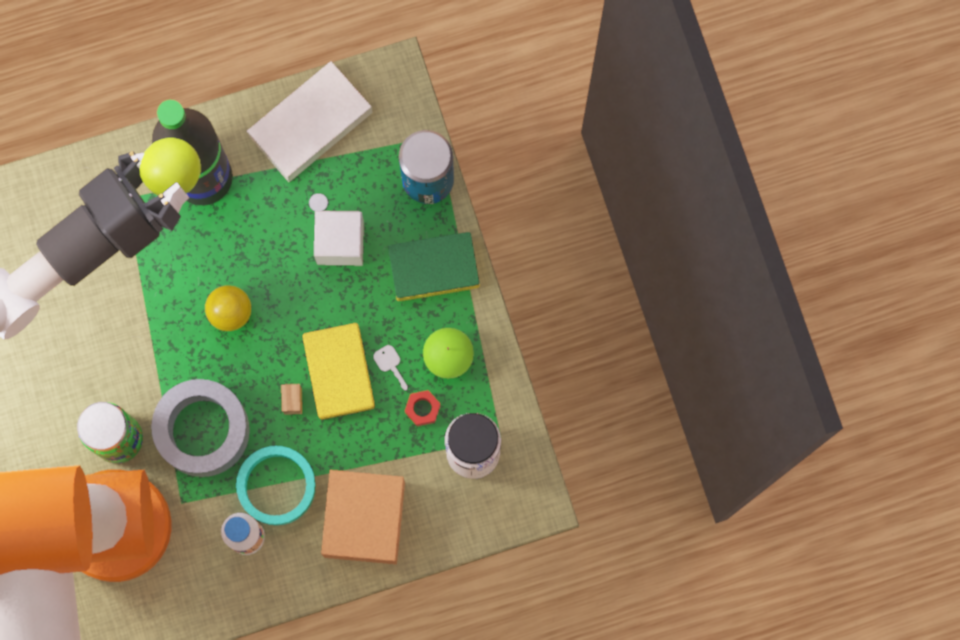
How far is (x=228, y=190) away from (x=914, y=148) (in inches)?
53.20

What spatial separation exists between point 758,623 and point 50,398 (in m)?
1.30

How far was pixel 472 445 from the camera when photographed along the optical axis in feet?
8.46

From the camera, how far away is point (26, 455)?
2.72 meters

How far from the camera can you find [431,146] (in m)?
2.67

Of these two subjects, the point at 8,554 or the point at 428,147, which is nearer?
the point at 8,554

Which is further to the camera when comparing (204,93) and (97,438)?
(204,93)

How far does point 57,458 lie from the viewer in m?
2.72

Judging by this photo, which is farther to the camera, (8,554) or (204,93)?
(204,93)

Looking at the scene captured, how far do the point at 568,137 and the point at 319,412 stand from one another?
1076mm

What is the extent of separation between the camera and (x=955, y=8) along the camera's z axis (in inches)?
144.77

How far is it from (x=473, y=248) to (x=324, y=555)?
426mm

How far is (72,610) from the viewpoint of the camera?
2.15m

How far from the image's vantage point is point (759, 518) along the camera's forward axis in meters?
3.52

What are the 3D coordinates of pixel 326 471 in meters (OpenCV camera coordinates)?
(-0.191, 0.188, 2.718)

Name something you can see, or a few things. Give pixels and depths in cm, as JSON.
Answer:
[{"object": "nut", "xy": [417, 398], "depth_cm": 271.4}, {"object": "jar", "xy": [110, 432], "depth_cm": 260.2}]

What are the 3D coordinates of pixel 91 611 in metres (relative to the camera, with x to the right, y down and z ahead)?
(-0.477, 0.358, 2.687)

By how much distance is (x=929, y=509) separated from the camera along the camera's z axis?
11.572ft
